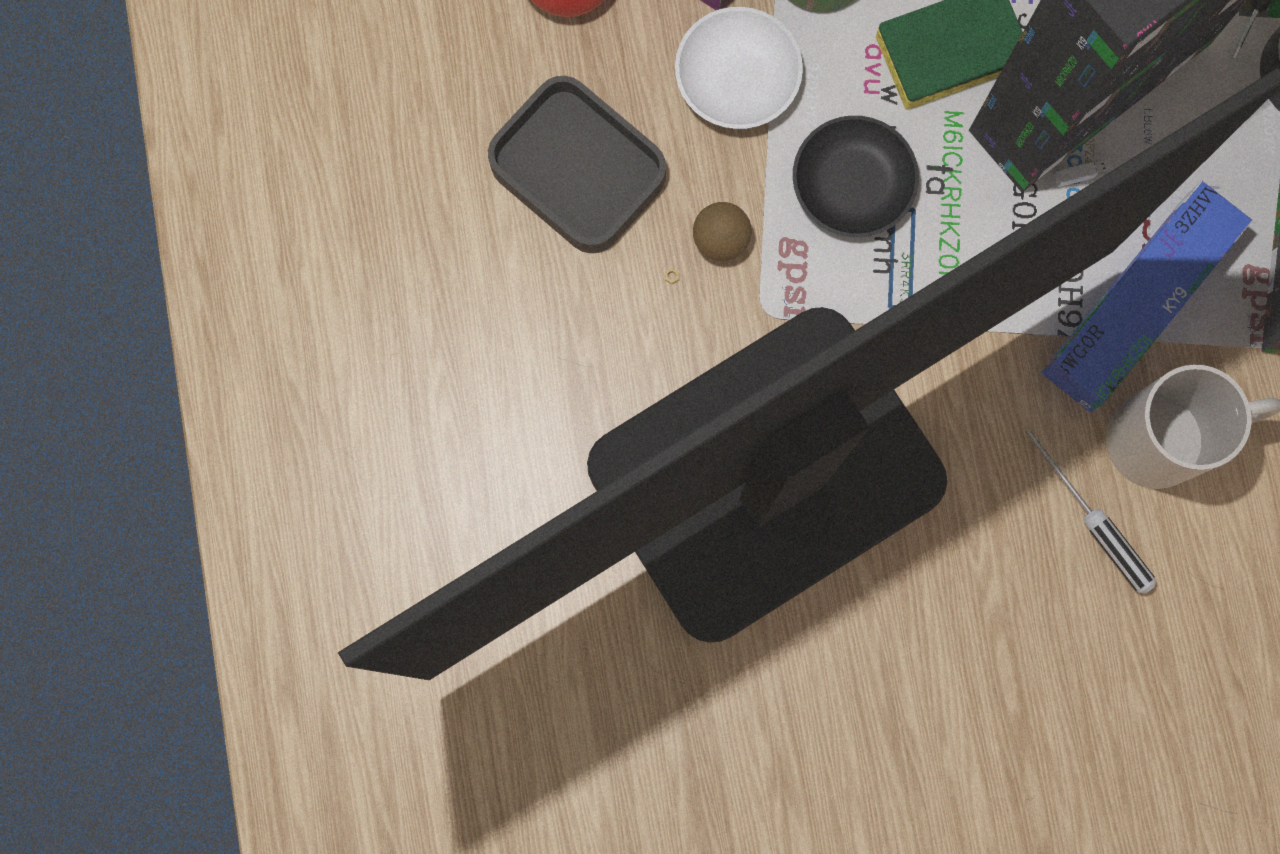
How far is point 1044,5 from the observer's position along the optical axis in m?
1.088

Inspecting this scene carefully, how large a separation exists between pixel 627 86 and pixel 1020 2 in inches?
11.88

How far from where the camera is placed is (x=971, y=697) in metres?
1.267

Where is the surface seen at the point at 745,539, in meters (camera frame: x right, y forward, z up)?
(0.075, 1.272, -0.080)

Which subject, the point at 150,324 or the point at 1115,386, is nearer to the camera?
the point at 1115,386

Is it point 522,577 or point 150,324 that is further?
point 150,324

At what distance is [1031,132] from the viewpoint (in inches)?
48.52

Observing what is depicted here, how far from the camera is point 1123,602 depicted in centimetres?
127.7

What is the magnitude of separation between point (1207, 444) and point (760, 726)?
0.375 m

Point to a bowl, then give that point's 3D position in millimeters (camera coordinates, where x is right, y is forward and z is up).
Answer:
(855, 176), at (159, 1321, 184)

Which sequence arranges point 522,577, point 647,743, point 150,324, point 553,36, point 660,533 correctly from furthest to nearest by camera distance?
1. point 150,324
2. point 553,36
3. point 647,743
4. point 660,533
5. point 522,577

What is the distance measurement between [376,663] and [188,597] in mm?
1167

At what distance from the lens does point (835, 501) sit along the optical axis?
1276mm

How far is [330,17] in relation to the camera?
1348 mm

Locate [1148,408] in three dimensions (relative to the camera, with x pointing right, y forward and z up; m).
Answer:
(0.339, 1.195, 0.012)

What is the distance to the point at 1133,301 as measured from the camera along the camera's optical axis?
4.161 ft

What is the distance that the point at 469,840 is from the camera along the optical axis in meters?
1.252

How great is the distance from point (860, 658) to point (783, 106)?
0.403 metres
